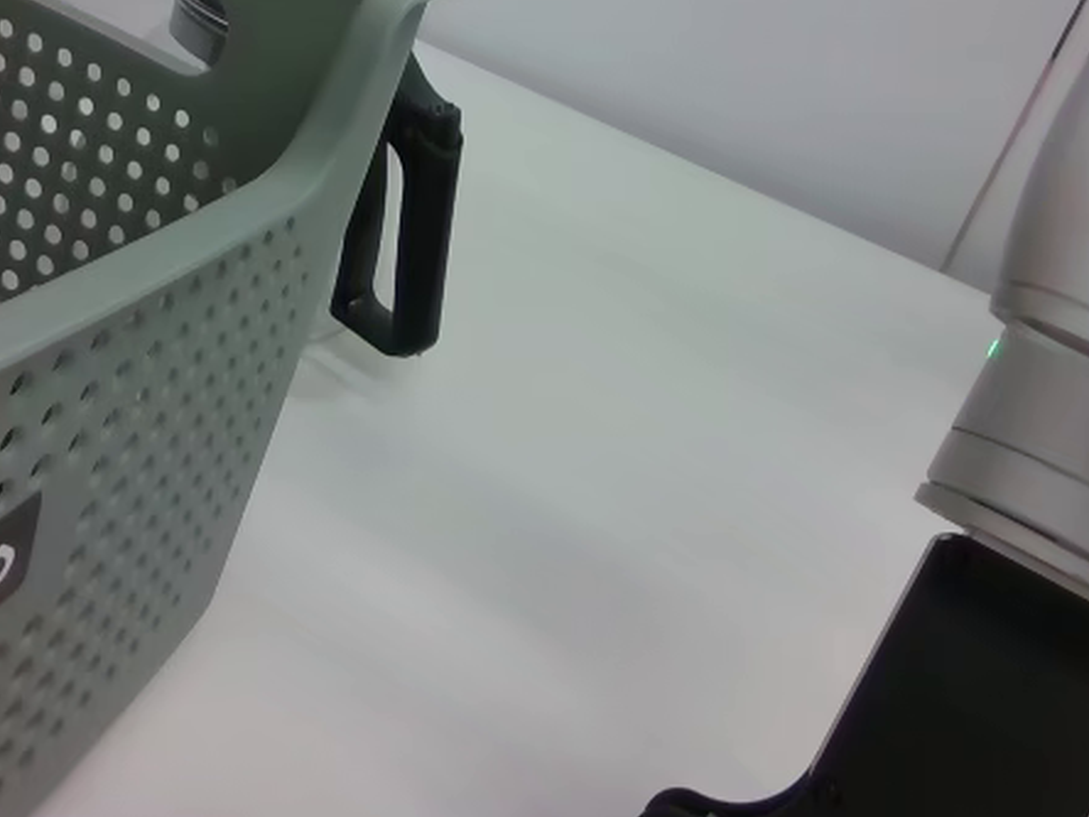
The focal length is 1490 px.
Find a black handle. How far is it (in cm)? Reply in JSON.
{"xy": [423, 131], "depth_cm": 50.3}
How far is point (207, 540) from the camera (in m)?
0.359
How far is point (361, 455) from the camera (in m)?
0.503
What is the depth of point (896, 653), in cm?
28.3
